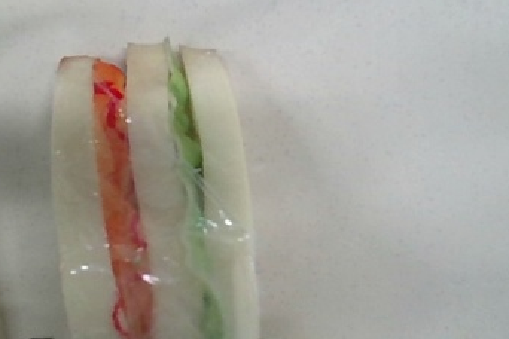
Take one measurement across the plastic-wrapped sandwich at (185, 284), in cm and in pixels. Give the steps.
True size ≈ 4.5 cm
Edge pixels: (64, 296), (255, 278)
Size in pixels = √((255 - 64)² + (296 - 278)²) = 192 px
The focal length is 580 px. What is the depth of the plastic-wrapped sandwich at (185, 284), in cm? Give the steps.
Depth = focal length × true size / size in pixels = 580 × 4.5 / 192 = 13.6 cm
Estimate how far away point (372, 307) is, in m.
0.187
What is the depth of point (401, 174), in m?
0.177
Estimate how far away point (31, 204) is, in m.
0.183
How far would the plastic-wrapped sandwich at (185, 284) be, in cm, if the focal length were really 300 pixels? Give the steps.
Depth = focal length × true size / size in pixels = 300 × 4.5 / 192 = 7.0 cm
